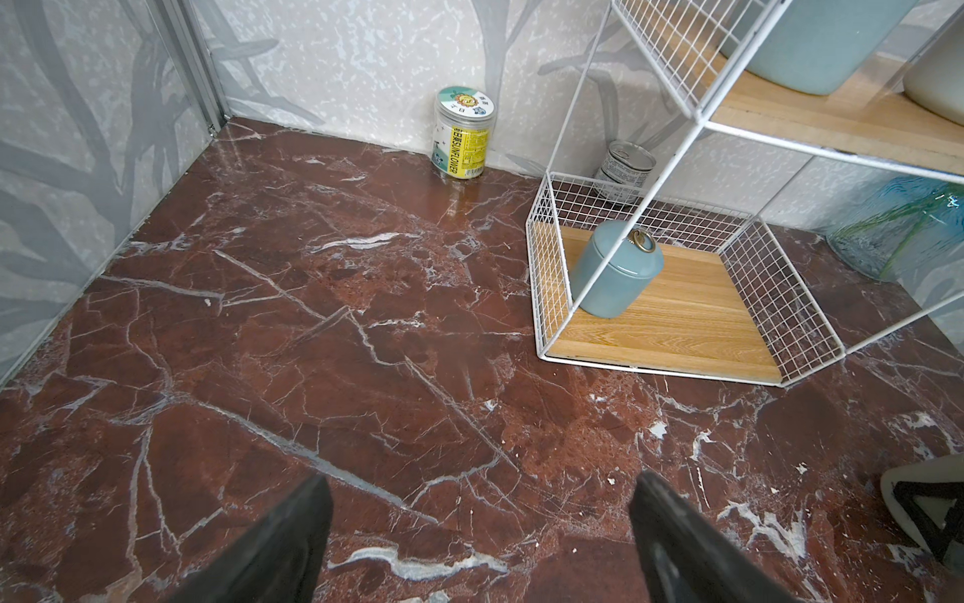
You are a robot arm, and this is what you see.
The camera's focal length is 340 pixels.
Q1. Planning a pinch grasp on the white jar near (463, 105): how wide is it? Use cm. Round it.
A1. The white jar near (463, 105): about 7 centimeters.

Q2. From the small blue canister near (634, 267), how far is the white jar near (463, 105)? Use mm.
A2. Looks like 295 millimeters.

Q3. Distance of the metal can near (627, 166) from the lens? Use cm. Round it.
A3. It's about 50 centimeters away.

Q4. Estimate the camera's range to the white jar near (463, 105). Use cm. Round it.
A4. About 44 centimeters.

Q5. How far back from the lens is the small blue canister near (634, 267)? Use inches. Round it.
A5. It's about 13 inches away.

